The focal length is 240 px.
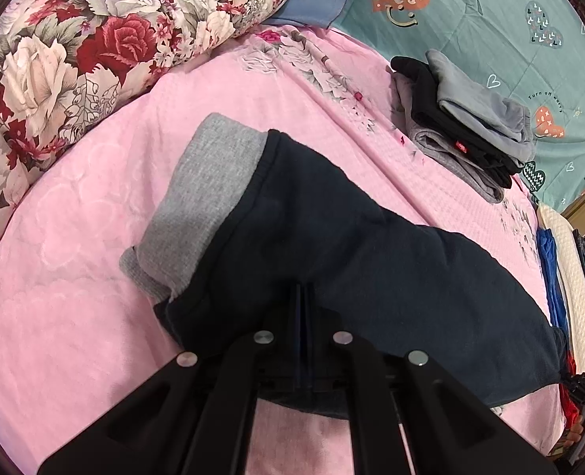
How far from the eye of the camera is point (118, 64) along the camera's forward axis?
0.116m

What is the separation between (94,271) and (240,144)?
0.105 m

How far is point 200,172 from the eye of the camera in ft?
0.327

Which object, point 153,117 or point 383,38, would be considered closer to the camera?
point 153,117

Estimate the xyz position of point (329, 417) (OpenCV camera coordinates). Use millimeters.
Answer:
(19, 93, 100)

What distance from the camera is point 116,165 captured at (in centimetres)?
13.2

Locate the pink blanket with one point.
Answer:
(59, 333)

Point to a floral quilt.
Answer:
(79, 56)

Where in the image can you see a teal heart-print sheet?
(495,25)

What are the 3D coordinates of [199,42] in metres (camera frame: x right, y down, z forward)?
(-0.105, -0.214, 0.190)

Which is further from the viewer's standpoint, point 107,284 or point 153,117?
point 153,117

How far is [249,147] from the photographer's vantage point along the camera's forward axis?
111mm

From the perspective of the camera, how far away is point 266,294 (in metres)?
0.104

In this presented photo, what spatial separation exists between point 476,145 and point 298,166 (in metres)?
0.307

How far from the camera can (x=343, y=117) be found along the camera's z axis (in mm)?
266

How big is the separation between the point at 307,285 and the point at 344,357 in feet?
0.150

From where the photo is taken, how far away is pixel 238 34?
272 mm

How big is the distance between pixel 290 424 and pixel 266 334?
0.199ft

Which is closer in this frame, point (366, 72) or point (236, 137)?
point (236, 137)

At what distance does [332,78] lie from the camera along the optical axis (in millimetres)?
314
